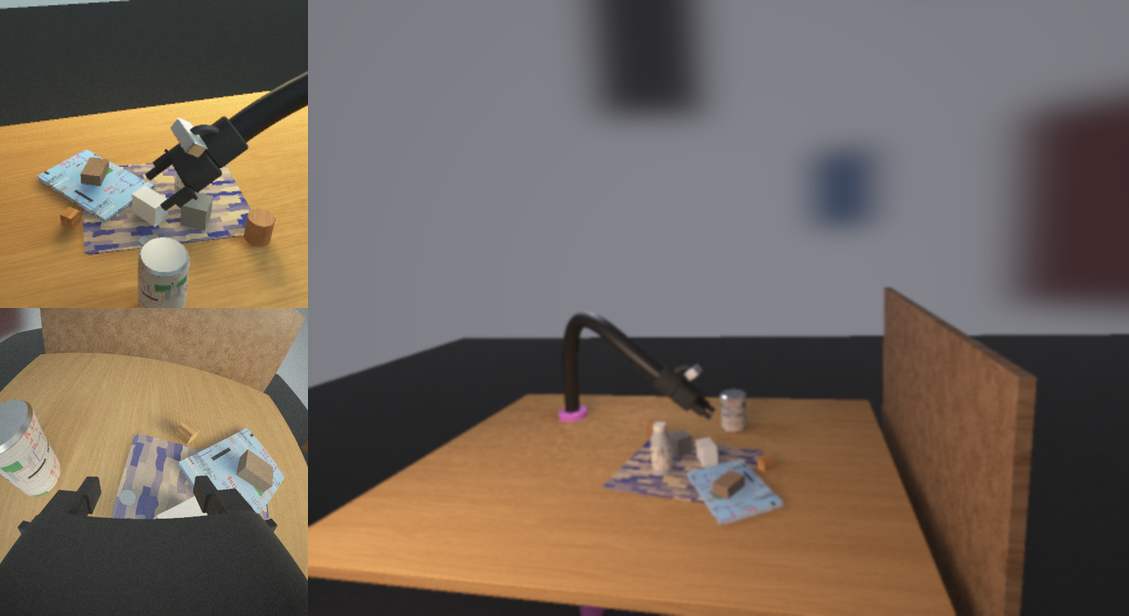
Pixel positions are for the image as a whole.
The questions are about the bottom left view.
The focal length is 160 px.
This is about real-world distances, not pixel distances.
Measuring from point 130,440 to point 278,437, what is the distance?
15.97 inches

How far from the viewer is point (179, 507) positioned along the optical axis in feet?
0.527

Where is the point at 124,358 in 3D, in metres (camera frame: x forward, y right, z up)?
(0.399, -0.085, 0.305)

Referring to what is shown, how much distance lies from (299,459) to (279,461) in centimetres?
12.1

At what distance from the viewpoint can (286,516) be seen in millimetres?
231

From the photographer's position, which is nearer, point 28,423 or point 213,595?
point 213,595

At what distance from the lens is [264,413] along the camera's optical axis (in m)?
0.400

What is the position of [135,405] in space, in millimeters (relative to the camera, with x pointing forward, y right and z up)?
(295, -36, 109)

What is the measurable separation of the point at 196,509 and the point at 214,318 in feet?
1.741

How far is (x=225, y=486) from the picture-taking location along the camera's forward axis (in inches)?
8.98

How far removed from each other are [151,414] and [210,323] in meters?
0.388

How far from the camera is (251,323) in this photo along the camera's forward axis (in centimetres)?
30.9

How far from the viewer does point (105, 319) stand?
335mm

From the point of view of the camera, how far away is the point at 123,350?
1.443 ft

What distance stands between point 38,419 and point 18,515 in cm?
17.5

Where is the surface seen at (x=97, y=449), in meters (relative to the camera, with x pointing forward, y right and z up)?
(0.230, -0.086, 0.017)

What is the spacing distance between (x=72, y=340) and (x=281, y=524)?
2.507 feet

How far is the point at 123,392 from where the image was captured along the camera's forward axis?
1.021 feet

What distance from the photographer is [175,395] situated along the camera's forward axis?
0.338 metres
